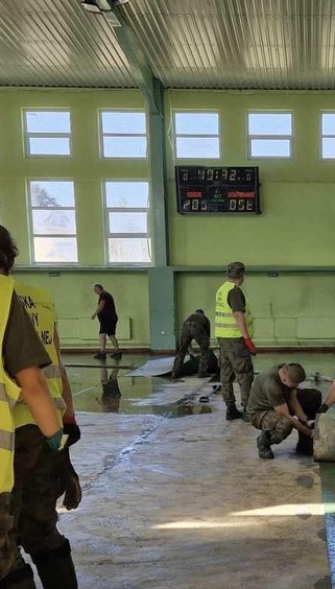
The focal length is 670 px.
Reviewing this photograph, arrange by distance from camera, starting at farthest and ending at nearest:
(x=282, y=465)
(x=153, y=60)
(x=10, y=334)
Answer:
(x=153, y=60) → (x=282, y=465) → (x=10, y=334)

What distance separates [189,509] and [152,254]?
483 inches

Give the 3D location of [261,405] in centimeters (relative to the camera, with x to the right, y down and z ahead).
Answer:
(82, 97, 571)

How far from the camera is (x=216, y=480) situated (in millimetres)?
4665

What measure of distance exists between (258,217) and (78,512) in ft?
41.3

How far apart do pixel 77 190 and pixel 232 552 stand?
13865mm

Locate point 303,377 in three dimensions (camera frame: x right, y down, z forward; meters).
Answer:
(1.18, 0.72, 5.72)

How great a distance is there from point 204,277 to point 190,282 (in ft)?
1.12

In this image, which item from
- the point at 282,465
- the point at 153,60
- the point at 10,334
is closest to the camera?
the point at 10,334

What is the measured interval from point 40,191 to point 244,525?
1384cm

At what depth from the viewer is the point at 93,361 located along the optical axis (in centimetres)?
1410

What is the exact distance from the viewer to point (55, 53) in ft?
47.4

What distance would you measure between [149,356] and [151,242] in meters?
2.73

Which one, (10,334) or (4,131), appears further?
(4,131)

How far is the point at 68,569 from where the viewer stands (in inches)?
96.7

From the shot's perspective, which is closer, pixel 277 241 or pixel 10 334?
pixel 10 334

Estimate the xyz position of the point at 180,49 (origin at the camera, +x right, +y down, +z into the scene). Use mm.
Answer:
(283, -4704, 13970)

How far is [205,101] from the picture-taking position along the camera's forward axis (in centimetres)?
1616

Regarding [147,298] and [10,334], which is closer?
[10,334]

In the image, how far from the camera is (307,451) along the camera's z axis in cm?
547

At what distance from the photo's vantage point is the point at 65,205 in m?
16.5

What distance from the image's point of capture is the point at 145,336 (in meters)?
16.3

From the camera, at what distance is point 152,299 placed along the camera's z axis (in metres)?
15.7
